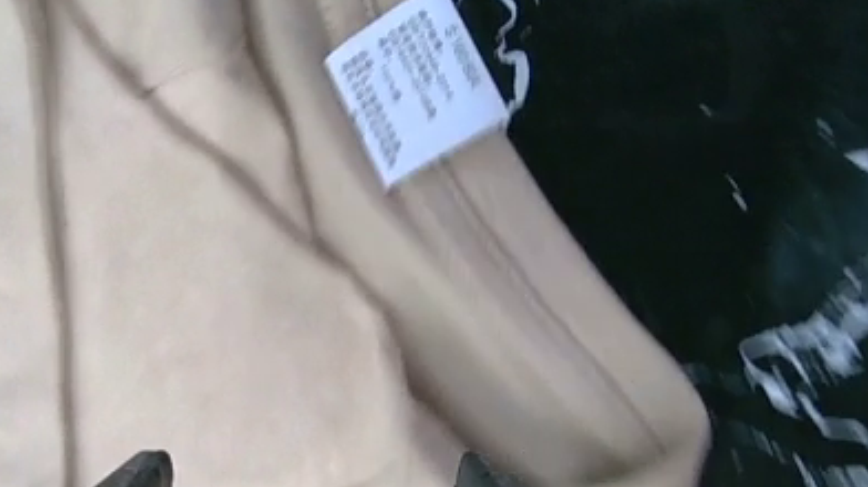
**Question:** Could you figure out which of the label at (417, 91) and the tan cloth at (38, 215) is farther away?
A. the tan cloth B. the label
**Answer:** A

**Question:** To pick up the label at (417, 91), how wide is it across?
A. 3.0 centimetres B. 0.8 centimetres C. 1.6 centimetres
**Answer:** A

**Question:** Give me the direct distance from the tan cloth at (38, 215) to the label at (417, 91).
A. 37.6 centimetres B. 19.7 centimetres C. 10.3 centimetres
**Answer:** C

